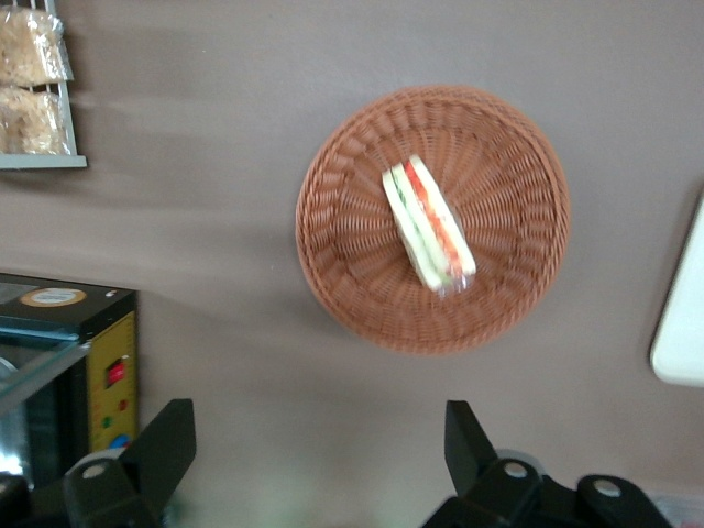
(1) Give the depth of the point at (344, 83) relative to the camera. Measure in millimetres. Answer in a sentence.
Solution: Seen from the camera, the point at (344, 83) lies at a depth of 473 mm.
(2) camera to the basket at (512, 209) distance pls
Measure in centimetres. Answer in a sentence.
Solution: Looking through the camera, the basket at (512, 209) is about 48.8 cm away.
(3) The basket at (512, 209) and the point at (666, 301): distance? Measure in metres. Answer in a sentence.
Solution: Measured point to point, the basket at (512, 209) and the point at (666, 301) are 0.240 m apart.
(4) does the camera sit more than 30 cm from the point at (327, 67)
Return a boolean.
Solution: true
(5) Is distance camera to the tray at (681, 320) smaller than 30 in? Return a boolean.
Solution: true
